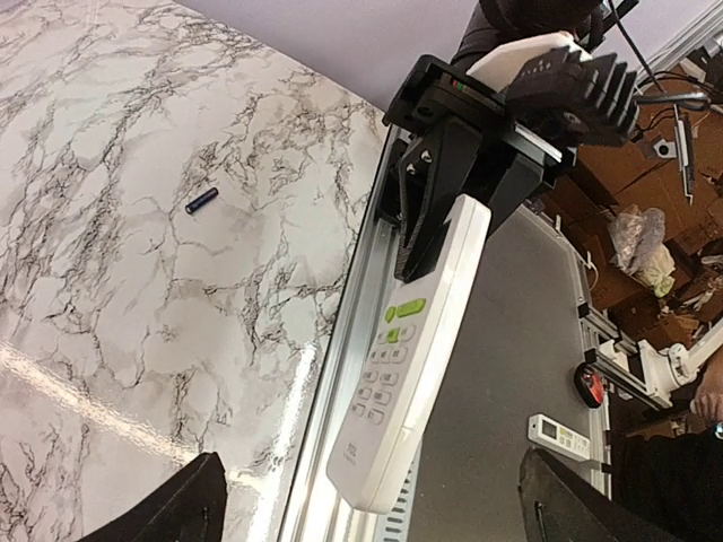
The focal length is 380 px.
The spot at pixel x=456, y=81 has a depth from the camera of 16 cm.
The camera depth at the spot at pixel x=665, y=395 is 72 cm.
The range from the camera to the spot at pixel x=697, y=197 is 181 cm.
The estimated depth of the spot at pixel x=243, y=391 from the camera is 31 cm.
The image puts the spot at pixel x=550, y=71 at a depth of 11 cm.
The camera sees the spot at pixel x=145, y=307 at a depth of 30 cm.
